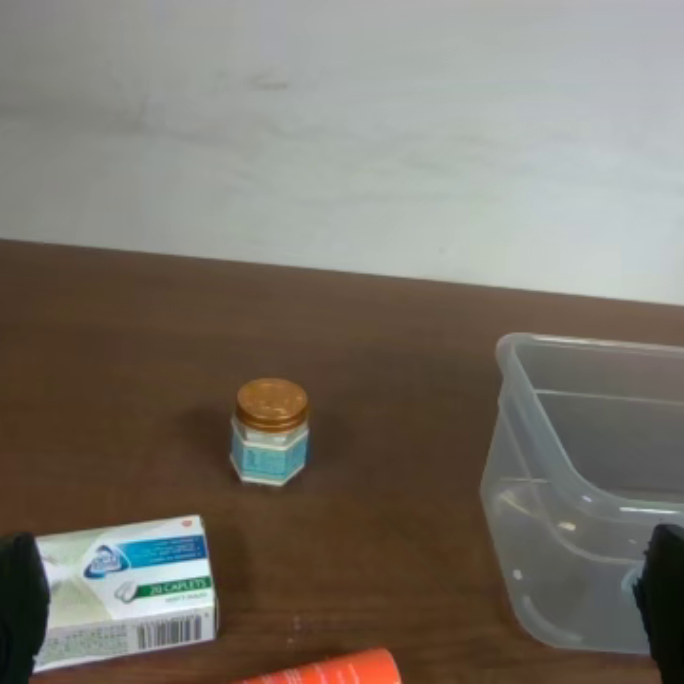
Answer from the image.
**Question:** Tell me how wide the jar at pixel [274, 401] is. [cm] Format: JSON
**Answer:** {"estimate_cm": 3.9}

